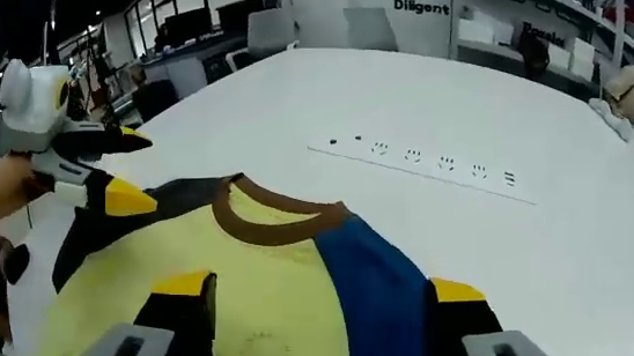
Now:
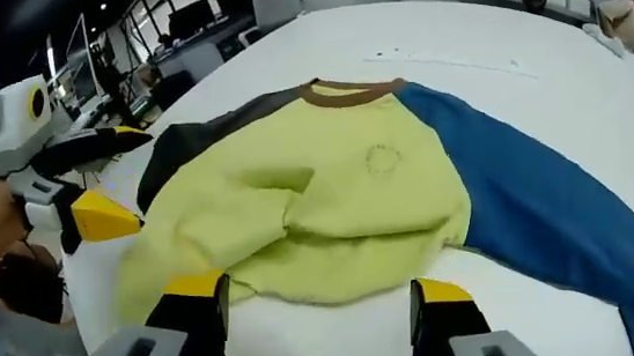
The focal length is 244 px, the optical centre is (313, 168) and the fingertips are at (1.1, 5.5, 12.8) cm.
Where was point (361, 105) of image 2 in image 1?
[272, 248]
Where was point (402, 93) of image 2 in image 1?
[327, 239]
